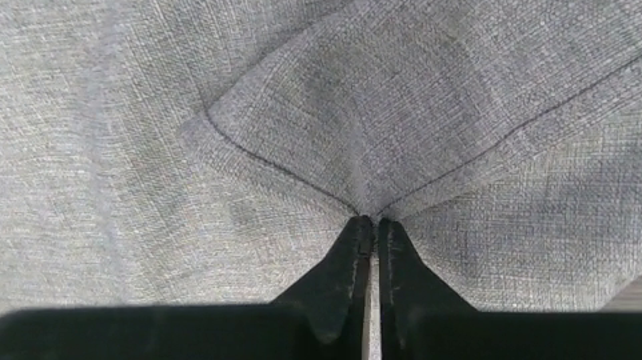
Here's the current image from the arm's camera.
Query: Estimate the camera's range to the cloth seen at (534,59).
Result: 12.3 cm
Query: How far is the cloth seen at (534,59) laterally from where the fingertips are?
Result: Right by 3.8 cm
